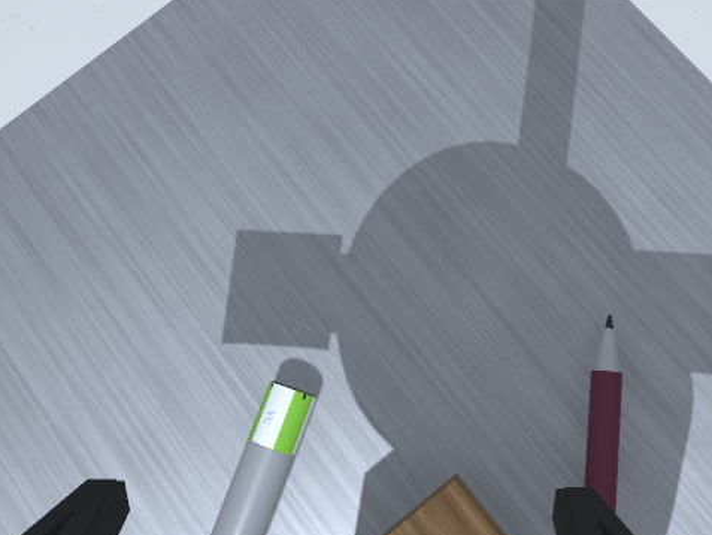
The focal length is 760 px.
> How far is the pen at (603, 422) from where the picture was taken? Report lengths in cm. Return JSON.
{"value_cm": 20.6}
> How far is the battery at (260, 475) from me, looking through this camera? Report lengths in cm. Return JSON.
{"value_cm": 21.1}
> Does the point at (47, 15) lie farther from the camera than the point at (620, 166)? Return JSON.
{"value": true}
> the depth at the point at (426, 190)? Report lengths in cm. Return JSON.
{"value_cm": 23.7}
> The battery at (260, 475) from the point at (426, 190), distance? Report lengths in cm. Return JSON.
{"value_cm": 9.8}
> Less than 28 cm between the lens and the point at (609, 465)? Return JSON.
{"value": true}
